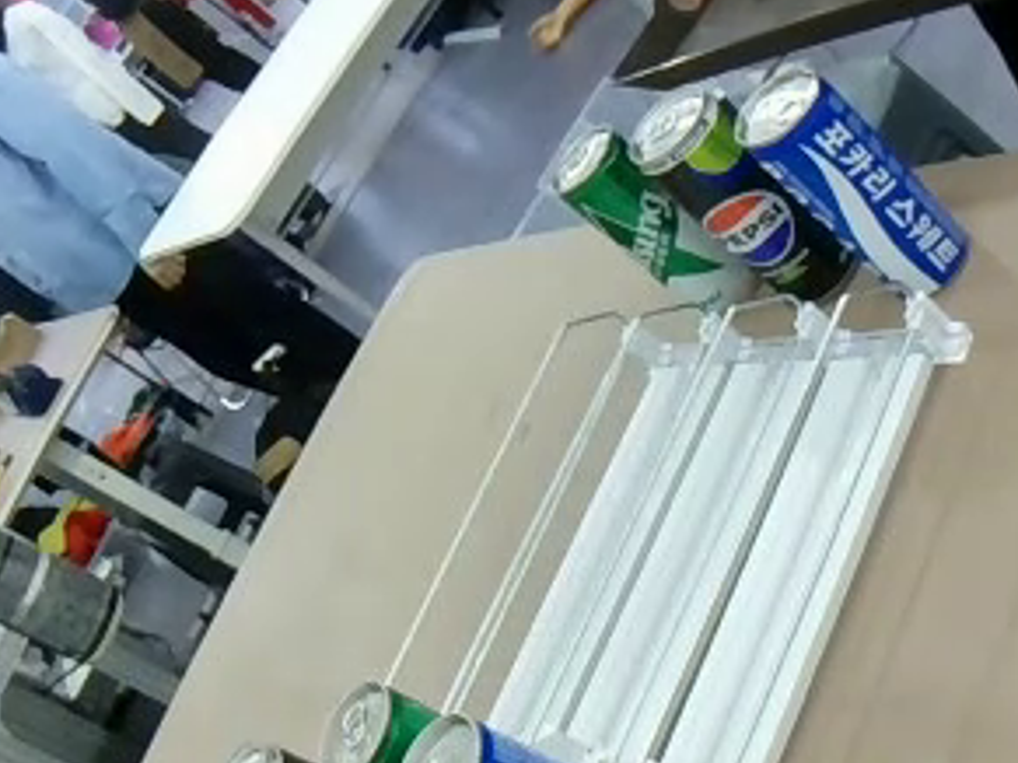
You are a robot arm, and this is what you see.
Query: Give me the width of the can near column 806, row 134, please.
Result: 2.0 inches.
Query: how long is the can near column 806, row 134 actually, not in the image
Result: 5.3 inches.
